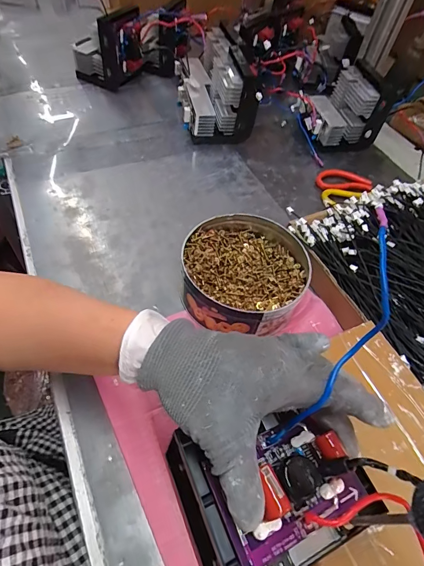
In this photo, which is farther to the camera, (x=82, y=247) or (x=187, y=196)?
(x=187, y=196)

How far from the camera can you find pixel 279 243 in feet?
1.50

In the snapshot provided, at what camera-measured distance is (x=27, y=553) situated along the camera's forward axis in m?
0.20

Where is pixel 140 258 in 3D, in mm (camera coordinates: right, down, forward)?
(-94, -32, 458)

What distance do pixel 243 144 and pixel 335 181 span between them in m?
0.18

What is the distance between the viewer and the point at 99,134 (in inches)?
23.73

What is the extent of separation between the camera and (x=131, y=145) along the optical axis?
0.60 m

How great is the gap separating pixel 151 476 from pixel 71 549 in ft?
0.25

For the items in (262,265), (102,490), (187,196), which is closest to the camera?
(102,490)

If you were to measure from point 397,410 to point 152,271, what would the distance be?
1.016 feet

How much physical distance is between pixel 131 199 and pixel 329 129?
371 mm

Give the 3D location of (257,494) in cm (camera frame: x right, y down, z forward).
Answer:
(2.6, 12.0, 19.7)

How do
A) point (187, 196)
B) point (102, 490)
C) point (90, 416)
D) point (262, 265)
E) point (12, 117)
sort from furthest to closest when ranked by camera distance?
point (12, 117)
point (187, 196)
point (262, 265)
point (90, 416)
point (102, 490)

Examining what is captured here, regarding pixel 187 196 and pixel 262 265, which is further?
pixel 187 196

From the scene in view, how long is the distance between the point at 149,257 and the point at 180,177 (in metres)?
0.17

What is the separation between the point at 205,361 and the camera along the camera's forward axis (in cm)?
21.3

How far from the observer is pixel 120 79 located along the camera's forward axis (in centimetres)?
68.3

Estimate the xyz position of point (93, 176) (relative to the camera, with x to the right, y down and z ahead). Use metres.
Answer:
(-0.186, -0.166, 0.543)

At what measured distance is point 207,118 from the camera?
582mm

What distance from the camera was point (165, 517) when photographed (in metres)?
0.30

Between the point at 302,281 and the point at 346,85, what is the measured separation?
0.43 metres

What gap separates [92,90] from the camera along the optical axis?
68.0cm
